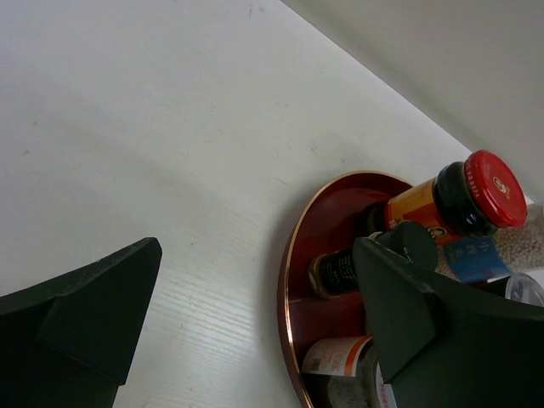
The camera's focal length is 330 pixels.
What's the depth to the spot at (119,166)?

10.0 inches

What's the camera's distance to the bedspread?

I don't see any bedspread in this image.

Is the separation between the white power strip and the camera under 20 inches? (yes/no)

I don't see any white power strip in this image.

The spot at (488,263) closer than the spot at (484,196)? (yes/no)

no

